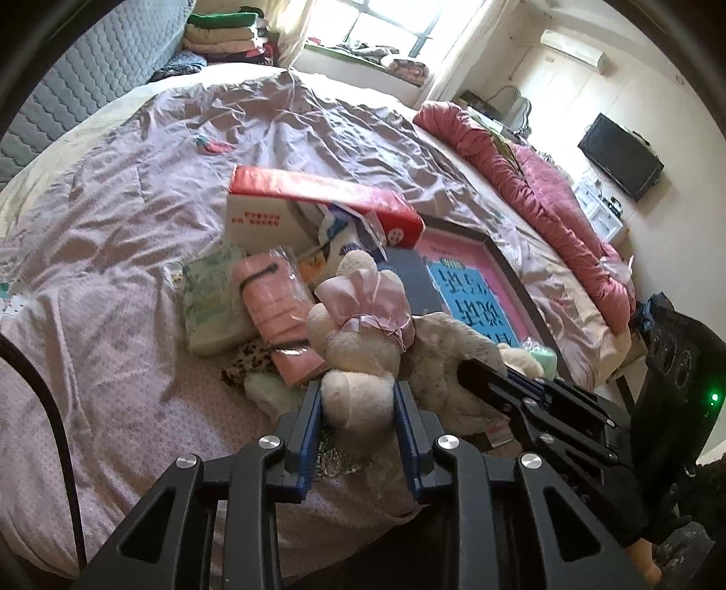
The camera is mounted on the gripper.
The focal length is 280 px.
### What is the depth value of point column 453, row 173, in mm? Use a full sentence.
Point column 453, row 173 sits 685 mm from the camera.

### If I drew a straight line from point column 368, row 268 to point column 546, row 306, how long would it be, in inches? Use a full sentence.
The straight-line distance between point column 368, row 268 and point column 546, row 306 is 16.5 in.

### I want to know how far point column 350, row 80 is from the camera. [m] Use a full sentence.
In camera coordinates, point column 350, row 80 has a depth of 2.046 m.

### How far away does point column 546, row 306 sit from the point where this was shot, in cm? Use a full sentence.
From the viewpoint of this photo, point column 546, row 306 is 41.0 cm away.

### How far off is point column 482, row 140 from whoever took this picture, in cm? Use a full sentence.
The depth of point column 482, row 140 is 88.6 cm.

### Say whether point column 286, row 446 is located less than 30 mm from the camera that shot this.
no

